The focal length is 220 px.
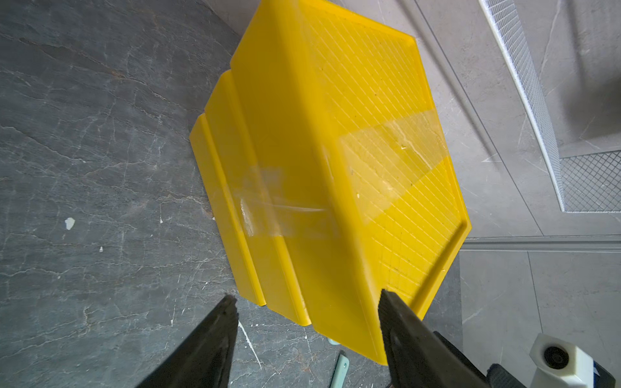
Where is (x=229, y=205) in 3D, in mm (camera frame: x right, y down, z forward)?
(-85, 19, 228)

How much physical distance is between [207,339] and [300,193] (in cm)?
8.9

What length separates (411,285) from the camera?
148mm

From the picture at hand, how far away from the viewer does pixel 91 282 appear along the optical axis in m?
0.20

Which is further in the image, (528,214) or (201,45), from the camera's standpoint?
(528,214)

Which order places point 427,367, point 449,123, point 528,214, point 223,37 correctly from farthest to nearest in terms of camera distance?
point 528,214 → point 449,123 → point 223,37 → point 427,367

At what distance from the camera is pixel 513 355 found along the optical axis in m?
0.63

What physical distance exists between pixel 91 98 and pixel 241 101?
0.622 feet

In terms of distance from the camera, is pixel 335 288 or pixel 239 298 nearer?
pixel 335 288

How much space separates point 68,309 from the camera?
19.3 cm

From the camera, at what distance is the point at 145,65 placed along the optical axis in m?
0.27

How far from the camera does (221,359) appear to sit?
0.265ft

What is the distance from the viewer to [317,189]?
13.0cm

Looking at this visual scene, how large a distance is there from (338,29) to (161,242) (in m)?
0.26

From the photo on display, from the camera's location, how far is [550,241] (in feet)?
2.12

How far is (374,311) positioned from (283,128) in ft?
0.38

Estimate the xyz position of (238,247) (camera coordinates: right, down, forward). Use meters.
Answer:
(-0.076, 0.062, 0.233)
